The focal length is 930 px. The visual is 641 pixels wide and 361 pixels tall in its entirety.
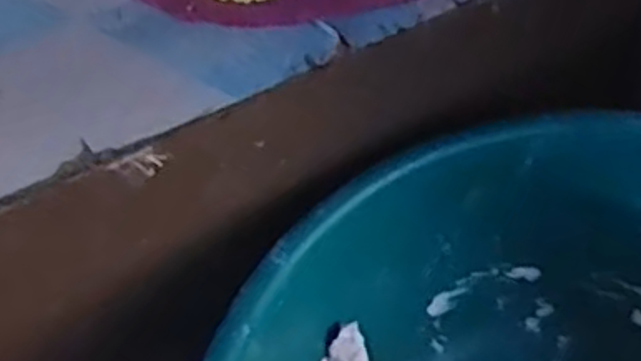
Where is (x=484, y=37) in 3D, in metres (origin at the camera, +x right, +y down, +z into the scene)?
(0.099, -0.086, 0.552)

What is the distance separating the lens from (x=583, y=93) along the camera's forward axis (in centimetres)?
60.7

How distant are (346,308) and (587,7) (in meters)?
0.242

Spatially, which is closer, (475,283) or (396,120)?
(396,120)

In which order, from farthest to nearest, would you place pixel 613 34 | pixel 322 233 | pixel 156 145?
pixel 613 34 > pixel 322 233 > pixel 156 145

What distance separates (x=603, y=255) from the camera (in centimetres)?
63.3

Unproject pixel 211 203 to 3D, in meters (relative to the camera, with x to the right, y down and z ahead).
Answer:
(-0.061, 0.012, 0.540)

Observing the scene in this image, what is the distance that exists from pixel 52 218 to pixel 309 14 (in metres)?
0.181

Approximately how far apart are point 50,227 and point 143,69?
0.104 meters

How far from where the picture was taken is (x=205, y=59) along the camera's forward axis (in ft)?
1.722

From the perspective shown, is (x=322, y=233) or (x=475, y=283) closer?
(x=322, y=233)

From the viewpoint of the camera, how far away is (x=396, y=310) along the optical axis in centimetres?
61.6

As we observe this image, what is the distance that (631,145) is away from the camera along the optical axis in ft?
1.858

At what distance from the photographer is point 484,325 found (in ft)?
2.150

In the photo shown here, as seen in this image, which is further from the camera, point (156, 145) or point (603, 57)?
point (603, 57)

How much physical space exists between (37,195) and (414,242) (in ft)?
0.784

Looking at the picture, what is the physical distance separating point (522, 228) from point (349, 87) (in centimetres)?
17.6

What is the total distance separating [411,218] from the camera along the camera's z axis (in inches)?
22.97

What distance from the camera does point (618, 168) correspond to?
580 millimetres

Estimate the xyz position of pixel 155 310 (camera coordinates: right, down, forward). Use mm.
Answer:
(-98, 76, 578)

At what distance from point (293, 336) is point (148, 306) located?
0.297ft

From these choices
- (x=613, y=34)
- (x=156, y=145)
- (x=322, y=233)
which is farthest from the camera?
(x=613, y=34)

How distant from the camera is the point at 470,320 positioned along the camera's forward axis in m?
0.654
